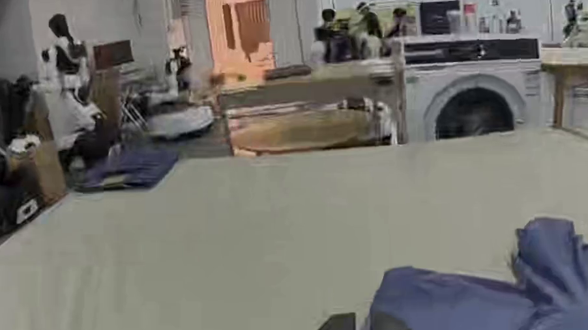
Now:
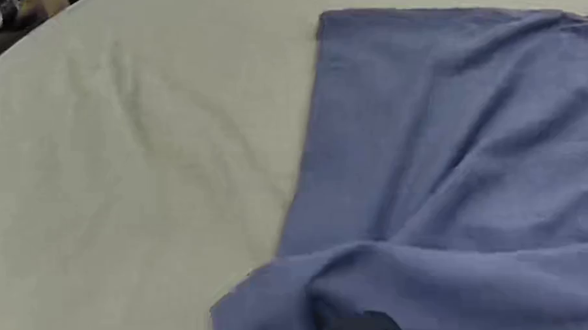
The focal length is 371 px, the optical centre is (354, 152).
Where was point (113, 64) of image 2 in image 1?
out of view
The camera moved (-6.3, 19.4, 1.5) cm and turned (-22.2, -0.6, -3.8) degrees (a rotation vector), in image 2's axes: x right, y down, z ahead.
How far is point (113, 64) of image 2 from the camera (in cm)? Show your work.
In image 1: out of view, so can't triangulate
Depth ≈ 41.2 cm
